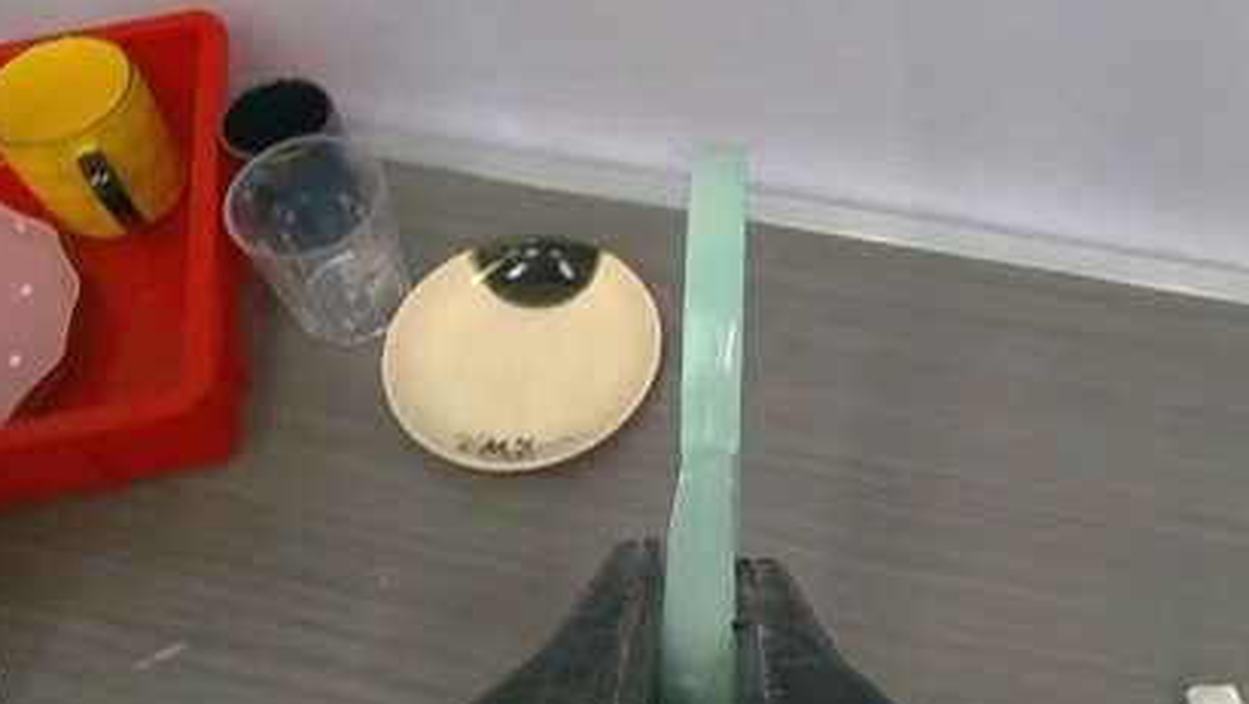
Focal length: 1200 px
Along the camera's depth axis, the thin green plastic blade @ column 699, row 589 relative to the cream plate @ column 522, row 352 is closer.
Centring the red tray @ column 172, row 412 horizontally in the photo means moving it to the right.
the red tray @ column 172, row 412 is the destination; in depth from the camera, the thin green plastic blade goes farther
Toward the thin green plastic blade, the red tray @ column 172, row 412 must move in the image in this vertical direction: down.
Taking the red tray @ column 172, row 412 as reference, the thin green plastic blade appears on the right side in the photo.
Sliding the thin green plastic blade over to the cream plate @ column 522, row 352 would move it in the image in this vertical direction: up.
Left/right direction to push the red tray @ column 172, row 412 to the cream plate @ column 522, row 352: right.
